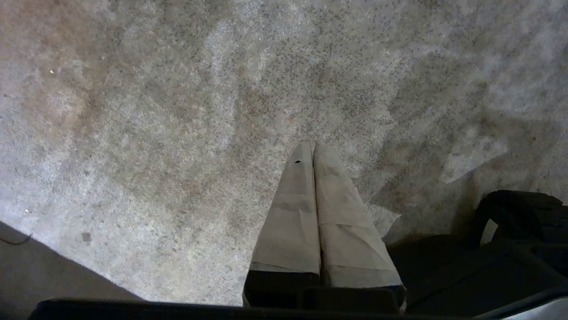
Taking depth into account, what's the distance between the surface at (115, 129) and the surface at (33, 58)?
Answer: 14.9cm
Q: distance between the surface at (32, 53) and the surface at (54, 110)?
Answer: 8.4cm
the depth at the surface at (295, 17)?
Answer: 38.8cm
